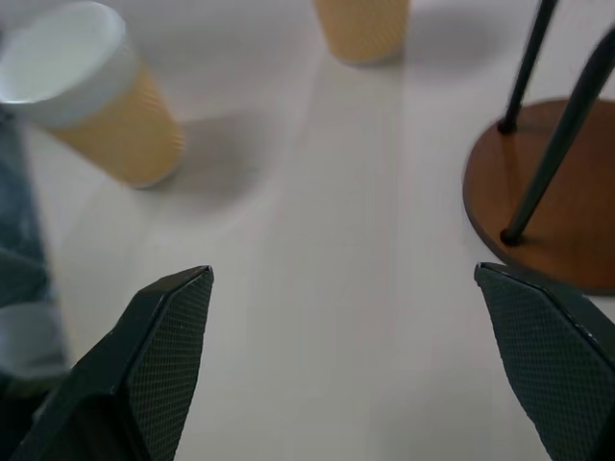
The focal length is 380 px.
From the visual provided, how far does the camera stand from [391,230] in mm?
203

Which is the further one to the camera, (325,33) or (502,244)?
(325,33)

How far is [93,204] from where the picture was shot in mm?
259

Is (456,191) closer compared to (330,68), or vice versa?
(456,191)

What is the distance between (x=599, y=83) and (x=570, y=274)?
92 mm

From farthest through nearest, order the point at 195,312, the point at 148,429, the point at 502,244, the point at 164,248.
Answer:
1. the point at 164,248
2. the point at 502,244
3. the point at 195,312
4. the point at 148,429

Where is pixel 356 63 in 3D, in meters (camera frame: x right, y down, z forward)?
(0.038, -0.117, 0.263)

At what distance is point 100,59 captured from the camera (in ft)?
0.595

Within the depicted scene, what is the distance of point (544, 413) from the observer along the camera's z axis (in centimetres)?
7.3

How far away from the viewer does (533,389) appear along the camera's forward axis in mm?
77

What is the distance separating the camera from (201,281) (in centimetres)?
9.4

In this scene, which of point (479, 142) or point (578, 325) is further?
point (479, 142)

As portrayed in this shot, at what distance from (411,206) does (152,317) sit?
0.166m

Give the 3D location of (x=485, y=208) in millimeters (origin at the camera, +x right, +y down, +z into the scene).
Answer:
(93, -11, 192)

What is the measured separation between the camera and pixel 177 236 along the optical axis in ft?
0.754

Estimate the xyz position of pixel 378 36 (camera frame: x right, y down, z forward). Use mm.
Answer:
(48, -123, 239)

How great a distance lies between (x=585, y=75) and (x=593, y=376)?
93 mm

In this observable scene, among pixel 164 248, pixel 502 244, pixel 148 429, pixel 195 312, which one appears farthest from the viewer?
pixel 164 248

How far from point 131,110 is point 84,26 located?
0.150ft

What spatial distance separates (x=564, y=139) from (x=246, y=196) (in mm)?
162

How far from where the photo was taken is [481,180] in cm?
20.0

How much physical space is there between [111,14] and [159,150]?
0.242ft

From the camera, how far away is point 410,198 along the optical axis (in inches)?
8.22
